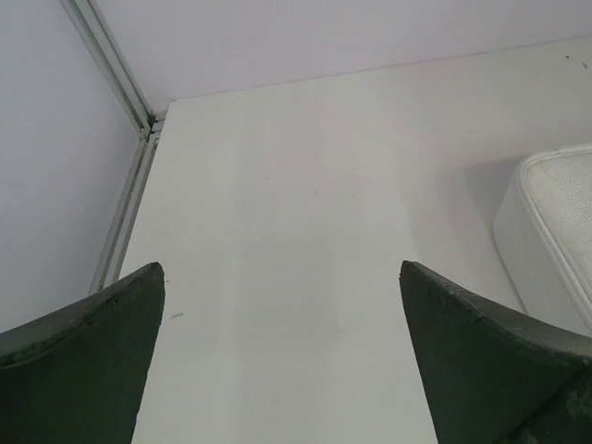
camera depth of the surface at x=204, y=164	0.56 meters
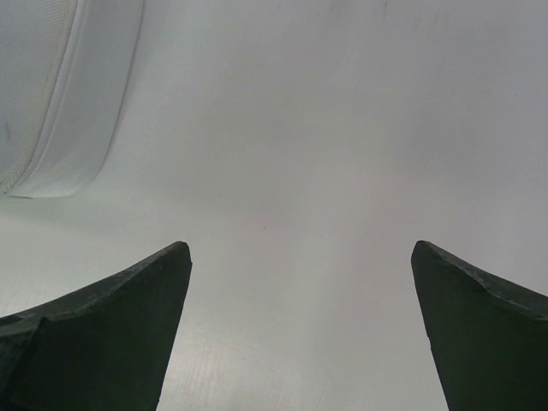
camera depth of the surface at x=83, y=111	0.26 meters
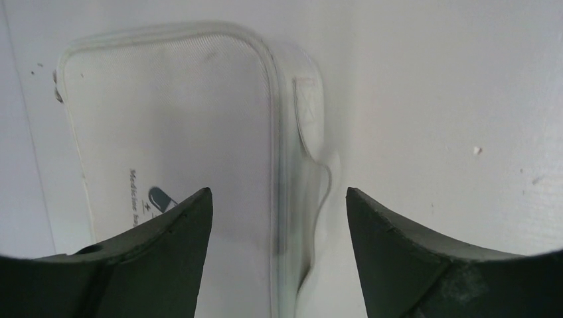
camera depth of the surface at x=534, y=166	0.19 meters
